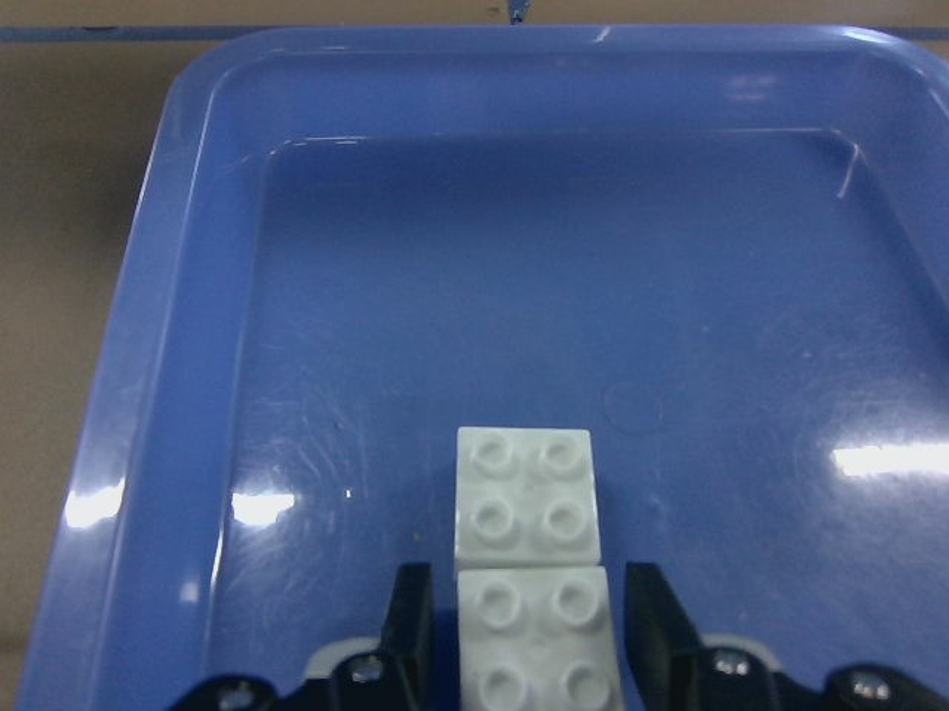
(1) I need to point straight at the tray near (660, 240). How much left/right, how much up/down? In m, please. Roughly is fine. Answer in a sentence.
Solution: The move is 0.05 meters right and 0.09 meters up.
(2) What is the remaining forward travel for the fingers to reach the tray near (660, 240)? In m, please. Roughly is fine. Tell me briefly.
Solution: 0.08 meters ahead.
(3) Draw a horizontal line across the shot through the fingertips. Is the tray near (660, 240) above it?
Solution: Yes.
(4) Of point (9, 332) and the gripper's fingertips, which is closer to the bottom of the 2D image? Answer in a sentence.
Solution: The gripper's fingertips are nearer the bottom of the 2D image than point (9, 332).
